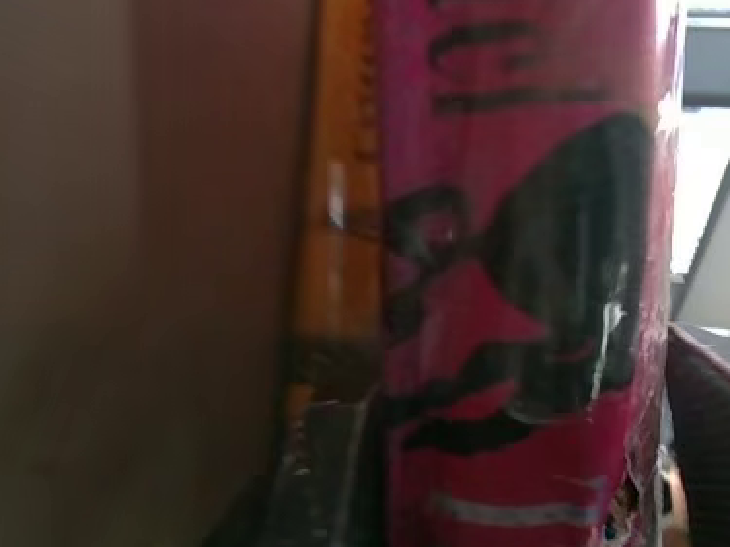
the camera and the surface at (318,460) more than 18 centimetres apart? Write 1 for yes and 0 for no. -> 0
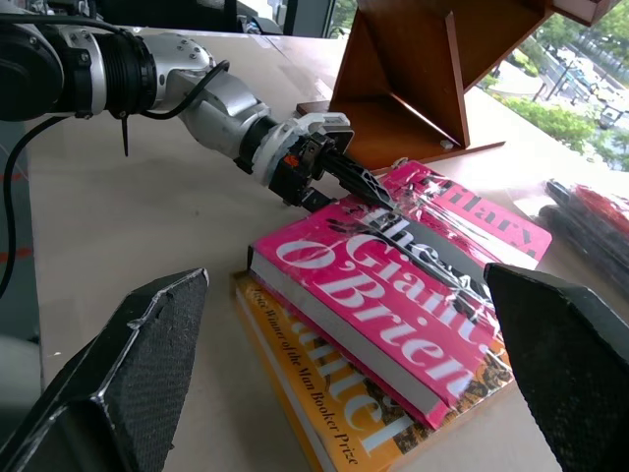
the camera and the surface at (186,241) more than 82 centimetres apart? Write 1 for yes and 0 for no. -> 0
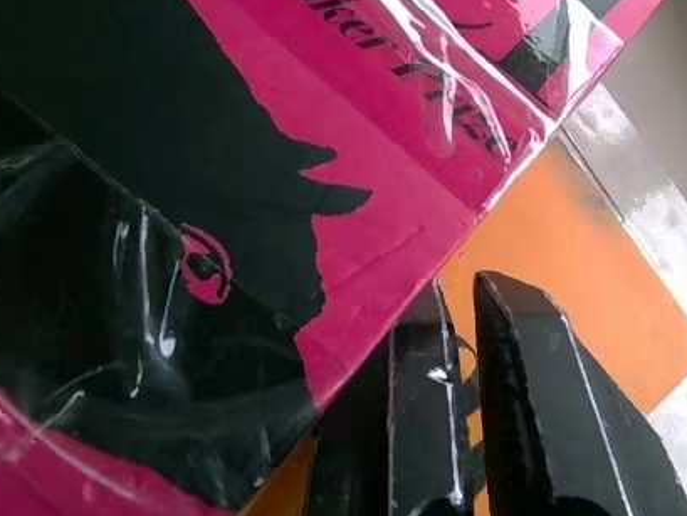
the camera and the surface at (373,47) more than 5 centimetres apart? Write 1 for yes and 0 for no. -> 1
